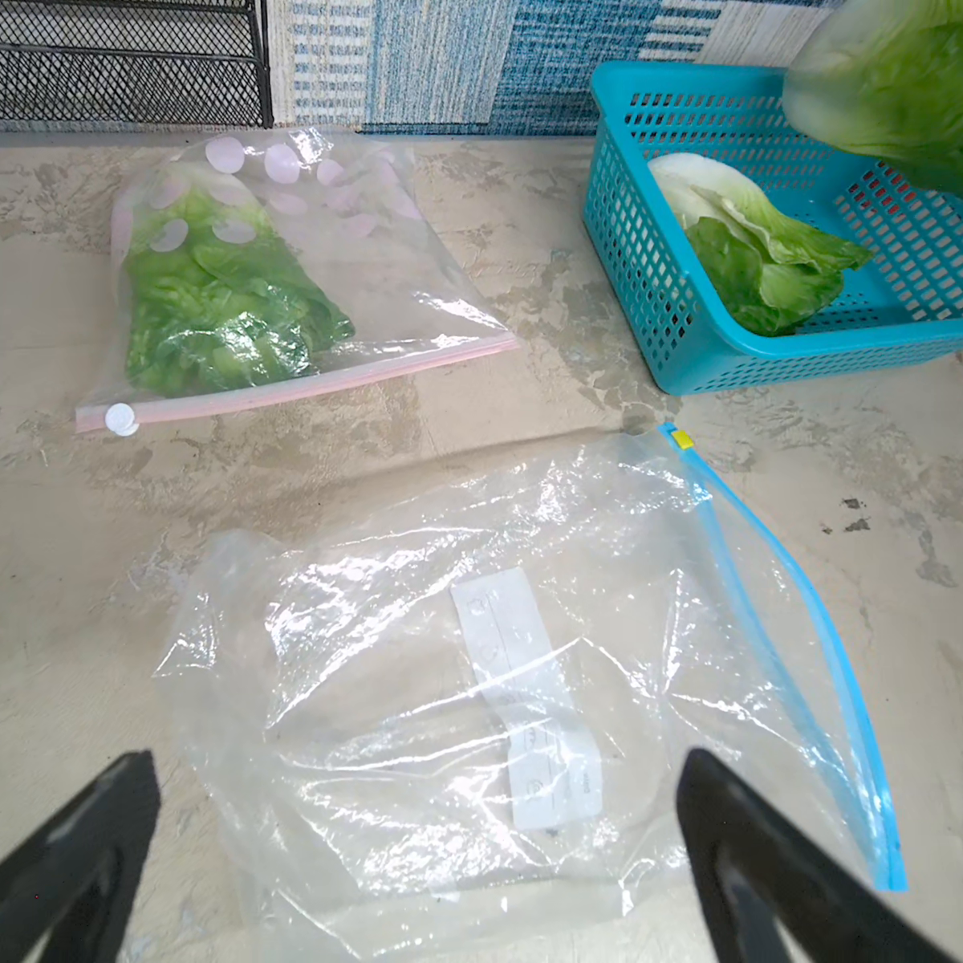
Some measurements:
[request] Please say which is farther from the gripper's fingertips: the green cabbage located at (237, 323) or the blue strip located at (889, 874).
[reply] blue strip
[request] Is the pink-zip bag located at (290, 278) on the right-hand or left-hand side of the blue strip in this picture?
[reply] left
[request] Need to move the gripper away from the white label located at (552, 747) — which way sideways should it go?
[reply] left
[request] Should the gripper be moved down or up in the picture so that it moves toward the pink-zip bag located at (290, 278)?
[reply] up
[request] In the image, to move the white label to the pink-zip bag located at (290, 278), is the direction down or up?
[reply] up
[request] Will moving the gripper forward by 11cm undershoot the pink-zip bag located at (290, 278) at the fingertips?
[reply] yep
